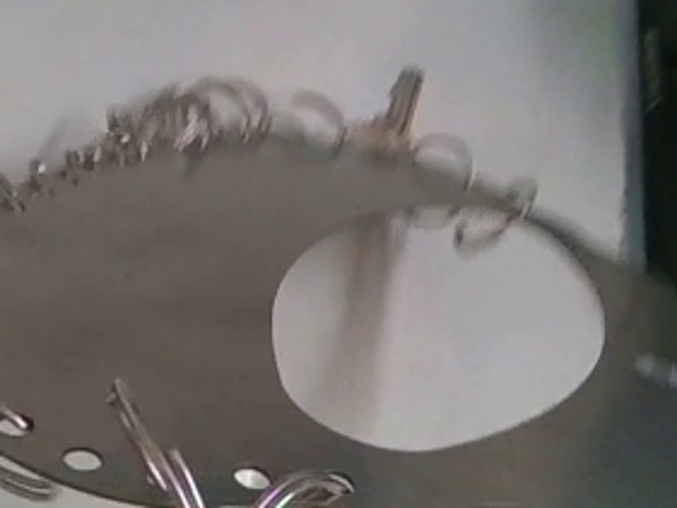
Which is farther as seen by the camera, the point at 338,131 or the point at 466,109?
the point at 466,109

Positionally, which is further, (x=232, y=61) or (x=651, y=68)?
(x=651, y=68)

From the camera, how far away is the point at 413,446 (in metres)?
0.23

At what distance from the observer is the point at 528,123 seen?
31.7cm

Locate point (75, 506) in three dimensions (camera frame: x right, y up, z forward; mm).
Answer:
(-49, -48, 174)

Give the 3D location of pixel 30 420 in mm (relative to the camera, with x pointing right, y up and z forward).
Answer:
(-48, -26, 144)

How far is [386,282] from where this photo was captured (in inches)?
9.70

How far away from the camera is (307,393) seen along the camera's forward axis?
216 millimetres

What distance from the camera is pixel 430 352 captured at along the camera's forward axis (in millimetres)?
244

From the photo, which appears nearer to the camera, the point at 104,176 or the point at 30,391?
the point at 30,391

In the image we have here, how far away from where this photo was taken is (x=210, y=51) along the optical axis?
250 mm

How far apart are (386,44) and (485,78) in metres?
0.04

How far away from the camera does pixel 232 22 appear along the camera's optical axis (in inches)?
10.23

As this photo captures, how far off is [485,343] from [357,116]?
72mm

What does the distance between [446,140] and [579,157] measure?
59 millimetres

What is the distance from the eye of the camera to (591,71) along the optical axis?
1.164 ft

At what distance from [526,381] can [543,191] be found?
70mm
